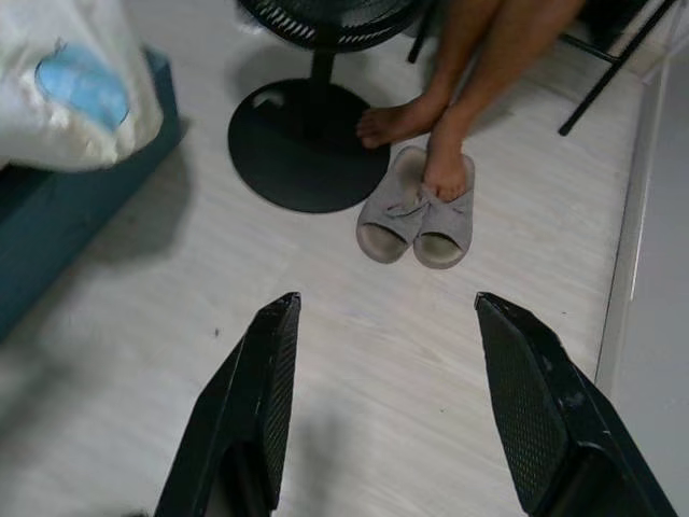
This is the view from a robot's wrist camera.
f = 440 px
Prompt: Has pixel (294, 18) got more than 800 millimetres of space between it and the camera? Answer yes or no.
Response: no

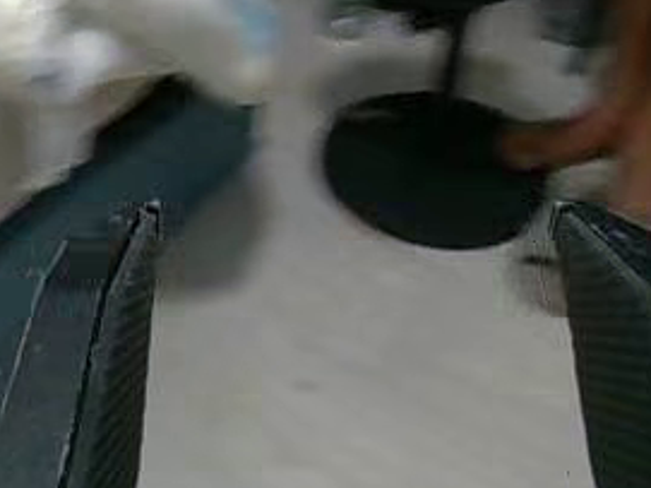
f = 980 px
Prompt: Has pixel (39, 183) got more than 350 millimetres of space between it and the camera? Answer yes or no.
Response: yes

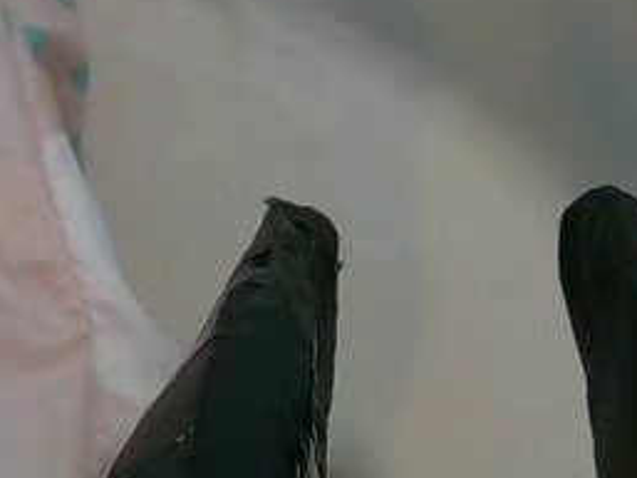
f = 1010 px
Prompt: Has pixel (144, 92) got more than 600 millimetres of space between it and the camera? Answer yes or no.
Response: no

